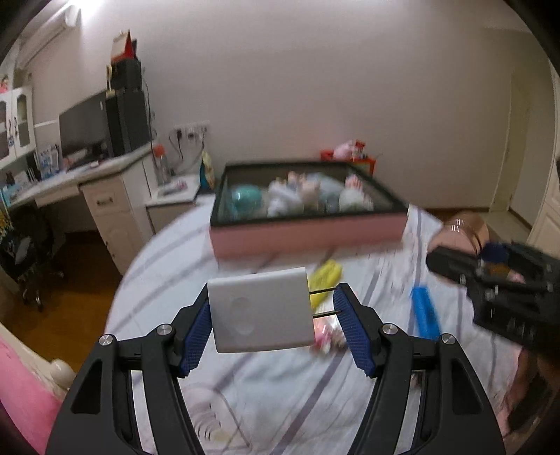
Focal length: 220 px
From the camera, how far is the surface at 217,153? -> About 52.2 inches.
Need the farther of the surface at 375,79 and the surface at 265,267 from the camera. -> The surface at 375,79.
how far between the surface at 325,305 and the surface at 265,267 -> About 3.4 inches.
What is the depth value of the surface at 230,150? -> About 52.1 inches.
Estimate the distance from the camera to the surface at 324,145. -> About 54.2 inches.
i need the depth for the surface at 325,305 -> About 8.2 inches.
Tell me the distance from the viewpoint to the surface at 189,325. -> About 2.9 inches.
